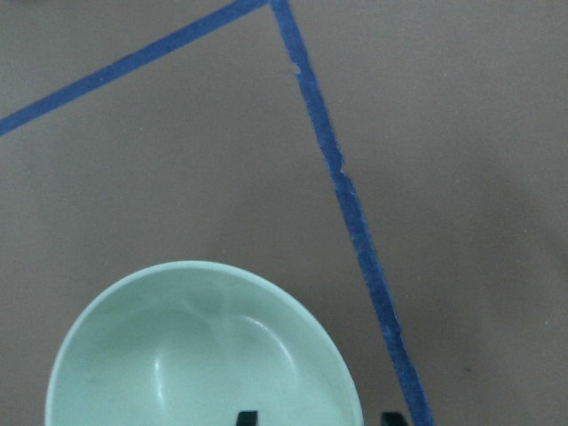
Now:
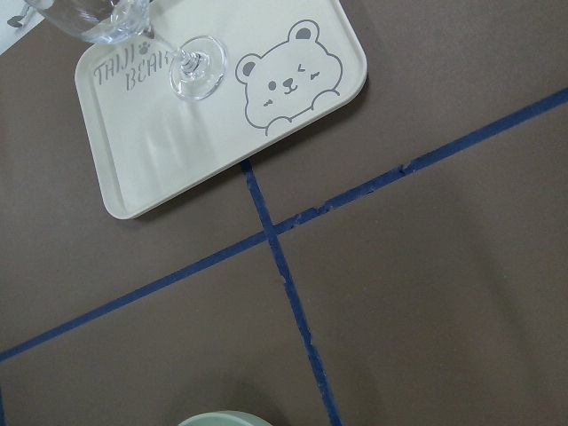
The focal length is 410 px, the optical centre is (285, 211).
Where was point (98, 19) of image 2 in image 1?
out of view
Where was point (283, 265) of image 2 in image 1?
[298, 45]
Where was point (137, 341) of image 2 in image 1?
[39, 182]
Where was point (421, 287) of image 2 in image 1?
[548, 68]
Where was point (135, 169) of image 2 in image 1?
out of view
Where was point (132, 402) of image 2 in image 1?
[32, 278]
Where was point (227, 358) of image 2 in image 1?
[193, 203]
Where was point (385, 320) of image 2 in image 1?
[479, 127]
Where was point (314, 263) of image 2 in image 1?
[355, 37]
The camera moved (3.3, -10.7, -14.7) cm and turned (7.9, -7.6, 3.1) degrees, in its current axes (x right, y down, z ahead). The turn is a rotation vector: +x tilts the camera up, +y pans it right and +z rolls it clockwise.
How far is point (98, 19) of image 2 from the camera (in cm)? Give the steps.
In image 1: out of view, so can't triangulate
Estimated depth ~ 30.6 cm
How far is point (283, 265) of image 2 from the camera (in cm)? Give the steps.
In image 1: (298, 45)
Lens distortion: small
With the camera's turn undone = (298, 45) rotated by (-7.9, 7.6, -3.1) degrees = (344, 104)
Disparity in y = 104 - 265 = -161 px
Pixels from centre = 104 - 211 = -107 px
Depth = (focal length * move down - pixels from centre * move ahead) / disparity = (410 * (-10.7) - (-107) * (-14.7)) / (-161) = (-4387 - 1572.9) / (-161) = -5959.9 / (-161) = 37.0 cm
